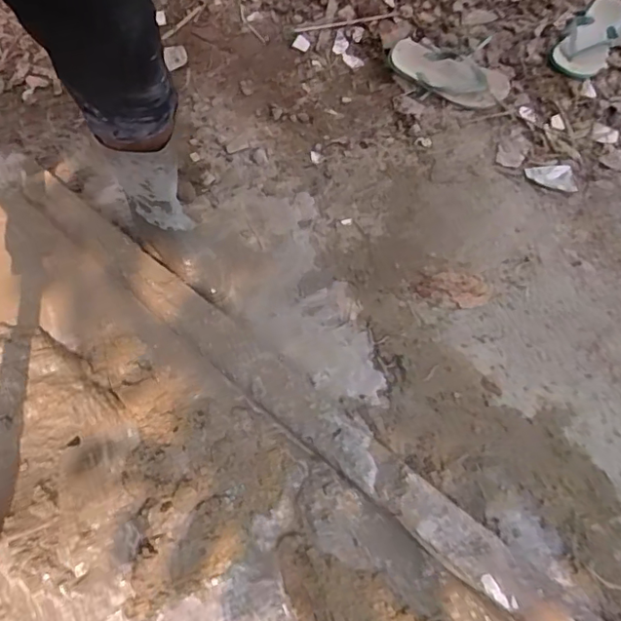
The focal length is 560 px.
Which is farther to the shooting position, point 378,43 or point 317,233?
point 378,43

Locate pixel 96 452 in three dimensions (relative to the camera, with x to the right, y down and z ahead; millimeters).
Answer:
(-336, 219, 879)

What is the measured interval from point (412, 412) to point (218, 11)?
1.013 m

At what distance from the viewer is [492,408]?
3.451 feet

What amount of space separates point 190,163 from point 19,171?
0.349 meters

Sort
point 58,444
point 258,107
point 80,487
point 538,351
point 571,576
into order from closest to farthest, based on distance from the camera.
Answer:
point 58,444
point 80,487
point 571,576
point 538,351
point 258,107

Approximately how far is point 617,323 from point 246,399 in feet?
2.339

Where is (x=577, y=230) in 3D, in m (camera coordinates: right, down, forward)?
(0.521, -0.166, 1.182)

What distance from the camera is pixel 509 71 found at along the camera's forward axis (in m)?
1.259

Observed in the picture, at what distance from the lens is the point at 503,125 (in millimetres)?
1247

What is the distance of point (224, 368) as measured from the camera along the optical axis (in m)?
0.910

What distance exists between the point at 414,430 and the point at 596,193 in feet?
2.100

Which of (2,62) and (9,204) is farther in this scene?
(2,62)

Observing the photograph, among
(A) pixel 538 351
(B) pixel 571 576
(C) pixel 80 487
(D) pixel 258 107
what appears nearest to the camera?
(C) pixel 80 487

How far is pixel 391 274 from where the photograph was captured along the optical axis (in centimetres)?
111.4

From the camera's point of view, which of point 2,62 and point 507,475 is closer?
point 507,475

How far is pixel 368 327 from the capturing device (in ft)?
3.501

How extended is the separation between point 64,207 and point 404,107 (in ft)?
2.491

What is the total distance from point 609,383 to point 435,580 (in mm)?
464

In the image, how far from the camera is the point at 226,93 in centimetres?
119.0

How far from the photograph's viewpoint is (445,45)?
4.179 feet

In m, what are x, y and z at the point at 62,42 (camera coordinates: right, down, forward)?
(-0.284, -0.307, 0.580)

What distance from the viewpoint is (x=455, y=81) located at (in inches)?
48.66
